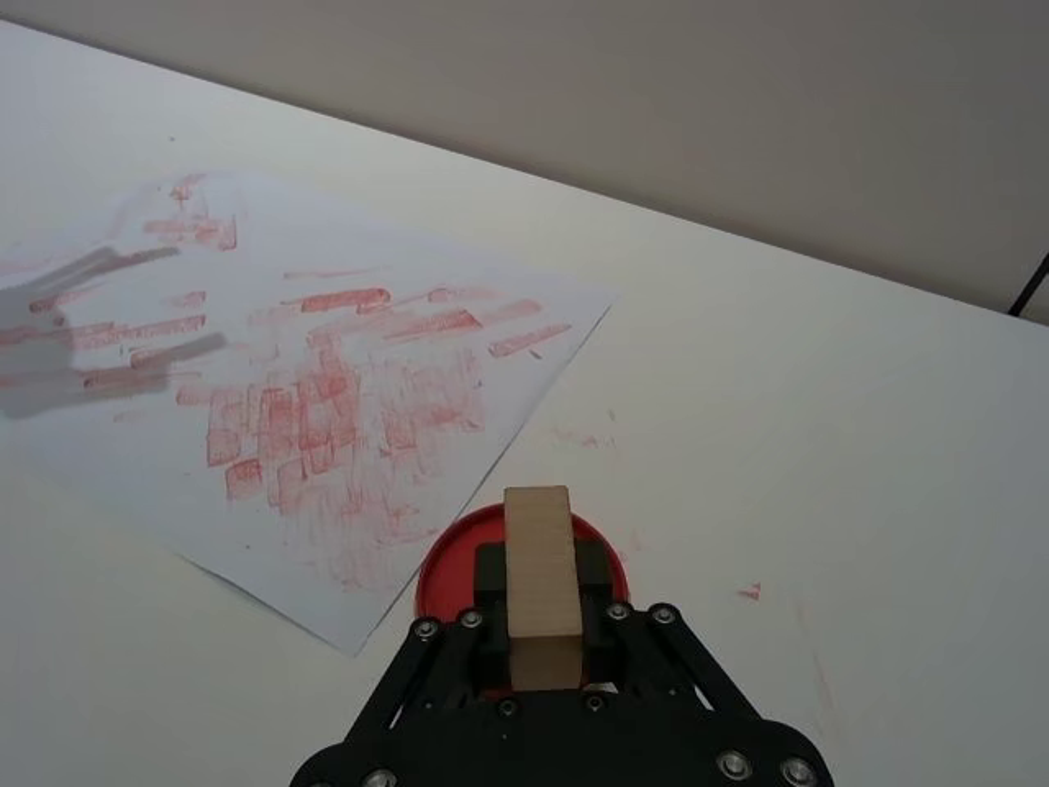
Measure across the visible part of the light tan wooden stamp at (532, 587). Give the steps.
Actual size ≈ 1.6 cm
Edges: (508, 589), (578, 586)
Size in pixels = √((578 - 508)² + (589 - 586)²) = 70 px
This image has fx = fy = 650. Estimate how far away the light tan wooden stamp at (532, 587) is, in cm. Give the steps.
Depth = focal length × actual size / size in pixels = 650 × 1.6 / 70 = 14.9 cm
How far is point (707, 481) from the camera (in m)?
0.25
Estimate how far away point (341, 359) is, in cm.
28.5
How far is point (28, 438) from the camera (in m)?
0.25
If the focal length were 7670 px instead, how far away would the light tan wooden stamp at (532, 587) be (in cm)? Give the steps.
Depth = focal length × actual size / size in pixels = 7670 × 1.6 / 70 = 175.3 cm
